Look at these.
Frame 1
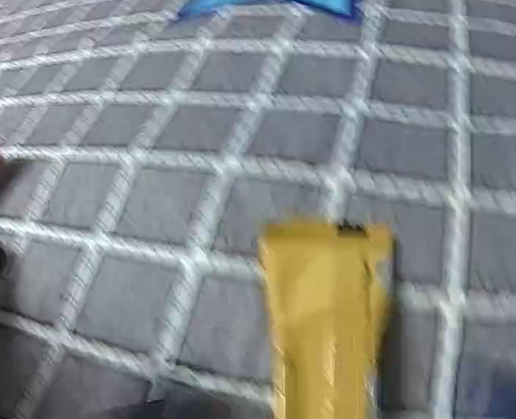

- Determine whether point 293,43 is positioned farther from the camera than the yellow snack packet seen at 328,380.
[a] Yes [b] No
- a
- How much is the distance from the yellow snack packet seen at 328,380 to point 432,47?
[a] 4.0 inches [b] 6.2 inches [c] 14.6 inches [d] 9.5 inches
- b
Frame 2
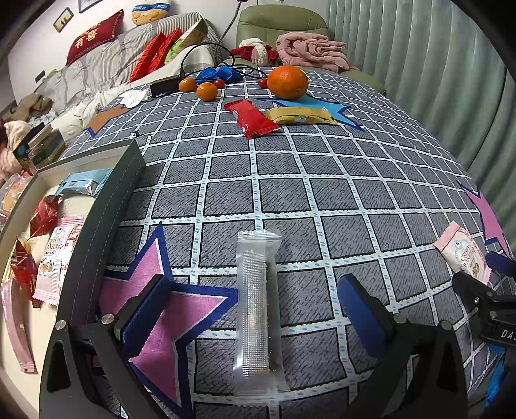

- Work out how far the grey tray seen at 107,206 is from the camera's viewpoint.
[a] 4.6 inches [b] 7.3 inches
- a
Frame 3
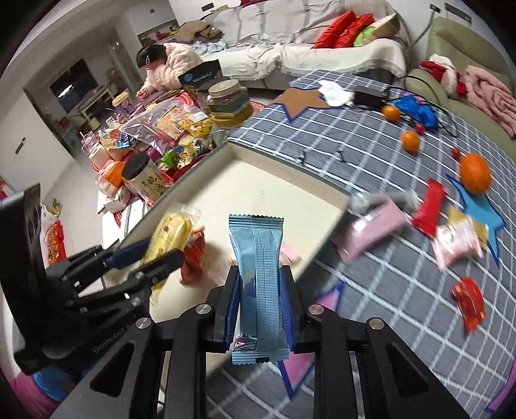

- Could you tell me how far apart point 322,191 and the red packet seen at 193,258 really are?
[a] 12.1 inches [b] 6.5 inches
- b
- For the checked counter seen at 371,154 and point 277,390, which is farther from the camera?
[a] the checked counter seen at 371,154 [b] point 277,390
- a
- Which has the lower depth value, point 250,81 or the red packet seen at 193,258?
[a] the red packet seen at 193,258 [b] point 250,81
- a
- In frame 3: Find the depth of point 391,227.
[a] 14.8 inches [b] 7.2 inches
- b
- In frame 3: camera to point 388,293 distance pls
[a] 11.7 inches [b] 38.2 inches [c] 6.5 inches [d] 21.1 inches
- c
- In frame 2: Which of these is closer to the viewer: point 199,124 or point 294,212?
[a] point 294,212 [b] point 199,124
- a
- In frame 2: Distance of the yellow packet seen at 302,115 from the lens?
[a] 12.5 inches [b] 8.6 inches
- b
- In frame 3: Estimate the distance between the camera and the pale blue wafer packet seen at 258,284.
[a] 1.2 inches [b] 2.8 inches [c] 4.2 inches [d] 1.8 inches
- c
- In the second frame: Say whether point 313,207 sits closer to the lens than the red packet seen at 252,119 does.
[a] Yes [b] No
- a
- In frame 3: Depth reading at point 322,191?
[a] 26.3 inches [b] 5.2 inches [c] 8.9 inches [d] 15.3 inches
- c
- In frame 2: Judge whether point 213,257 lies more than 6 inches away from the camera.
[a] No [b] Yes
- a
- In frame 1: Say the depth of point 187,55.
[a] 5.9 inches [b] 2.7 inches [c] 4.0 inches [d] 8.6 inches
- d
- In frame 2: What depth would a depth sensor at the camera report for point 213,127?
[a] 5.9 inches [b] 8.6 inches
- b
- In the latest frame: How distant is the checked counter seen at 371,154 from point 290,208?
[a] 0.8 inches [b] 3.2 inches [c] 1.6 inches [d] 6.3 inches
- d
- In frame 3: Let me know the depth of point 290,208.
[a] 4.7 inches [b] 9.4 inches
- b
